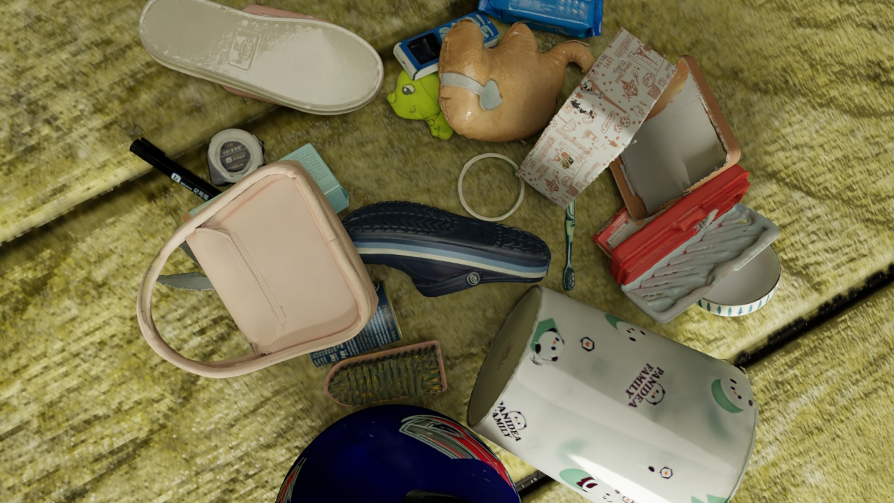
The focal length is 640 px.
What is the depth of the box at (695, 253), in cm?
77.6
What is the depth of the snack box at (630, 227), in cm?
83.4
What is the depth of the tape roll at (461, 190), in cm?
80.7
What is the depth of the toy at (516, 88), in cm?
77.1
